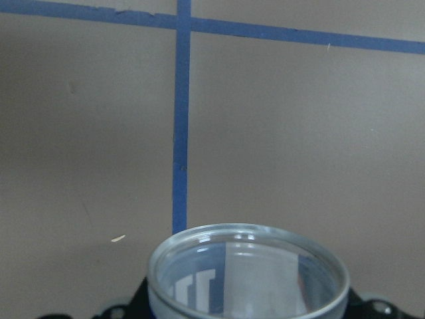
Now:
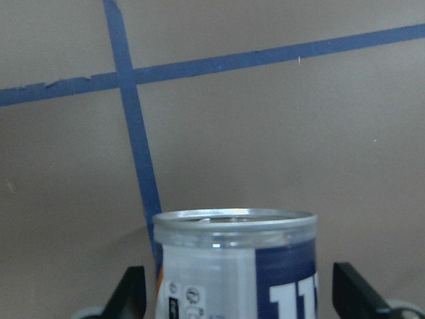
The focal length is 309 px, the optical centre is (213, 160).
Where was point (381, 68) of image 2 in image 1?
[393, 72]
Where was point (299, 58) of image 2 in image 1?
[329, 45]
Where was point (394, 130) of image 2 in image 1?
[389, 125]
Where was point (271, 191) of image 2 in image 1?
[278, 148]
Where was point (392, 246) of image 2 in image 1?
[362, 217]
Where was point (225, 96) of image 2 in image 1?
[261, 60]
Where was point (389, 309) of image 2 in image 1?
on the gripper
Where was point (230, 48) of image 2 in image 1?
[274, 21]
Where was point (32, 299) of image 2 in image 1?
[67, 184]
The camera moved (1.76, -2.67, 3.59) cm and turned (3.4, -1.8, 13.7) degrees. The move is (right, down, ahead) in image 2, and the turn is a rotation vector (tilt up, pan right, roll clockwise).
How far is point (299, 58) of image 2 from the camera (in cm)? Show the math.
Match in image 1: (329, 45)
Lens distortion: small
Corrected for the turn = (329, 45) rotated by (-3.4, 1.8, -13.7) degrees = (309, 39)
Shift in y = 39 - 58 = -19 px
Pixels from centre = 39 - 160 = -121 px
Depth = (focal length * move down - pixels from centre * move ahead) / shift = (309 * (-2.67) - (-121) * 3.59) / (-19) = (-825.03 - (-434.39)) / (-19) = -390.64 / (-19) = 20.6 cm
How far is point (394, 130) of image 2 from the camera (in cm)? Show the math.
Match in image 1: (389, 125)
Lens distortion: small
Corrected for the turn = (389, 125) rotated by (-3.4, 1.8, -13.7) degrees = (389, 101)
Shift in y = 101 - 130 = -29 px
Pixels from centre = 101 - 160 = -59 px
Depth = (focal length * move down - pixels from centre * move ahead) / shift = (309 * (-2.67) - (-59) * 3.59) / (-29) = (-825.03 - (-211.81)) / (-29) = -613.22 / (-29) = 21.1 cm
